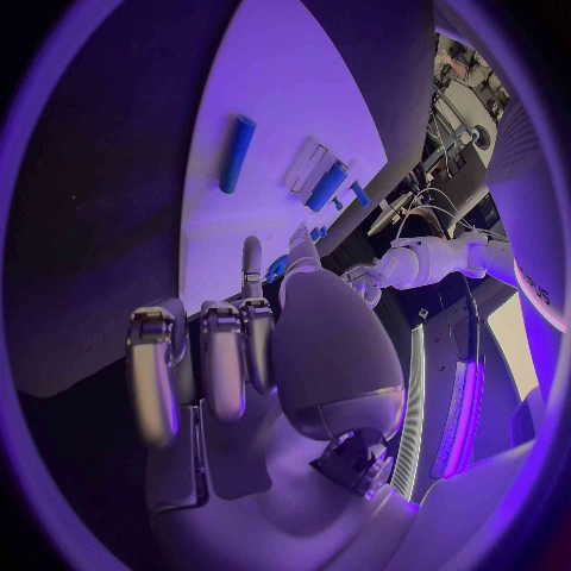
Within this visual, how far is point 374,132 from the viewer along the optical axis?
176 millimetres

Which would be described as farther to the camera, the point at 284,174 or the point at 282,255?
the point at 282,255

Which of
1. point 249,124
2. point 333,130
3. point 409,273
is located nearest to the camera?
point 249,124

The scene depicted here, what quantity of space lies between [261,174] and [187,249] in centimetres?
10.2

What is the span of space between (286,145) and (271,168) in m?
0.023

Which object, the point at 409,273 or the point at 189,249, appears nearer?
the point at 189,249

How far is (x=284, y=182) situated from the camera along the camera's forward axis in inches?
6.78

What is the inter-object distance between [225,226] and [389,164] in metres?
0.419

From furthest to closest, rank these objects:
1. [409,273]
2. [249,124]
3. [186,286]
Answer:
[409,273]
[186,286]
[249,124]

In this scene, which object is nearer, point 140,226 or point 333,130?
point 140,226

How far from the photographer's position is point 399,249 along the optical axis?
33.2 centimetres

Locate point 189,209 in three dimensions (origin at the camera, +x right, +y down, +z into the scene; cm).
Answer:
(-8.1, -5.3, 12.3)

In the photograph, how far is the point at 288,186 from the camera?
171mm

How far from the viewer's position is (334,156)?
0.502 feet

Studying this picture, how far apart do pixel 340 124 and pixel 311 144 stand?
0.046m

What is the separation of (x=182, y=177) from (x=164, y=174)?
0.049ft

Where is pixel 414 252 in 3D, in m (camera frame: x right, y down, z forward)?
(0.339, -0.066, 0.320)

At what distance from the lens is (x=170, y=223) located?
0.123 meters

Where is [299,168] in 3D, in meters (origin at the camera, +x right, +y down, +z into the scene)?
(0.020, -0.100, 0.154)

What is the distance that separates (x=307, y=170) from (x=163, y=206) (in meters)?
0.145

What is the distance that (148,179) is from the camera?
8.0 cm

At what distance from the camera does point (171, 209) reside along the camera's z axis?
0.114m

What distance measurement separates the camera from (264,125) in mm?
102
